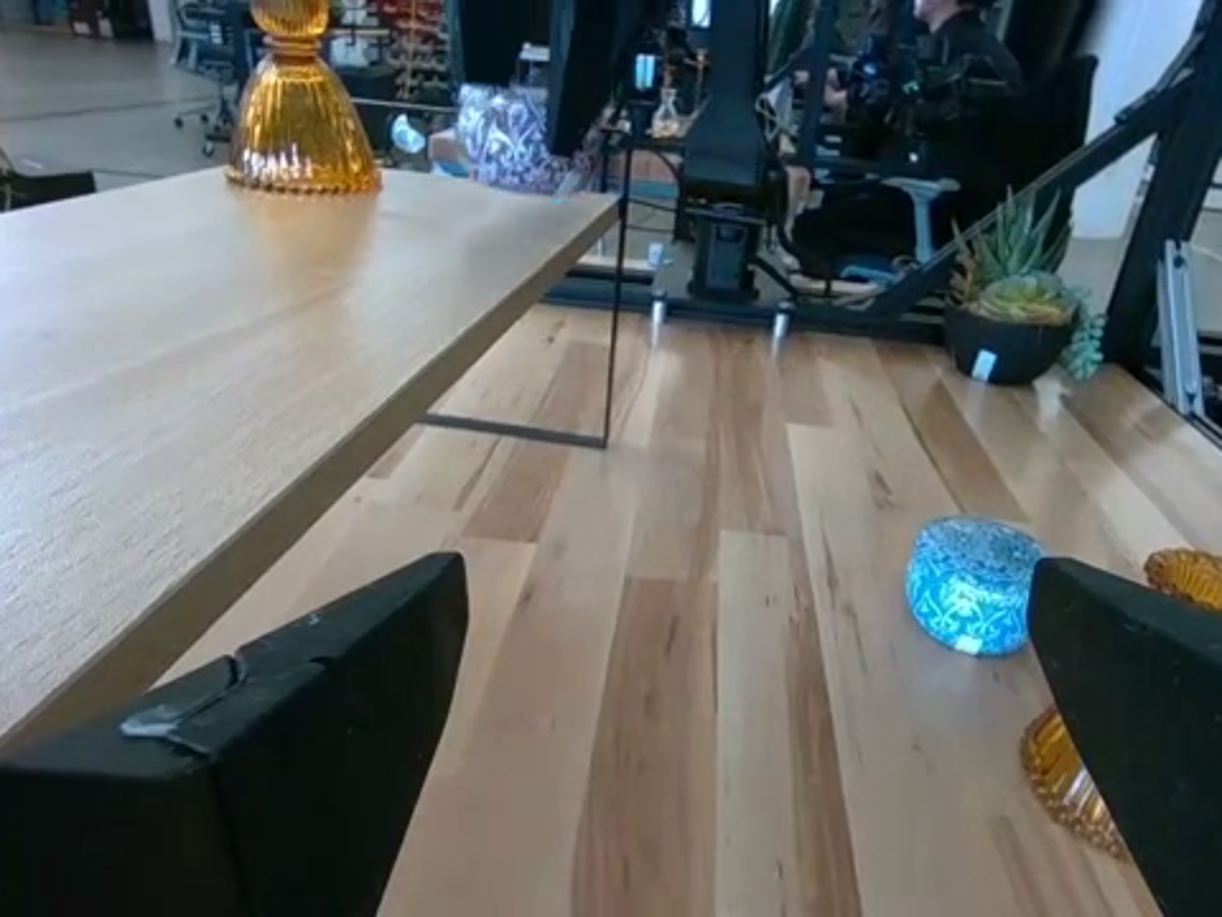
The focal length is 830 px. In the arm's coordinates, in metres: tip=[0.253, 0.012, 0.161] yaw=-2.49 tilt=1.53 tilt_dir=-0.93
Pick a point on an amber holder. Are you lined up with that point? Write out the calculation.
Amber holder: pixel (1200, 576)
Spot straight below the gripper: below the image
Error right in the image ≈ 0.160 m
Error up in the image ≈ 0.131 m
Image right, in the arm's axes = (cos(yaw), sin(yaw)) = (cos(-2.49), sin(-2.49)) = (-0.795, -0.606)
Image up, in the arm's axes = (-sin(yaw), cos(yaw)) = (0.606, -0.795)
Move = error right · image right + error up · image up = 0.160 · (-0.795, -0.606) + 0.131 · (0.606, -0.795) = (-0.048, -0.201) m
Goal = tip + move = (0.253, 0.012) + (-0.048, -0.201) = (0.205, -0.189) m
Distance to move = √((-0.048)² + (-0.201)²) = 0.207 m
Lined up (within 0.02 m)? 0.207 ≥ 0.02, so no
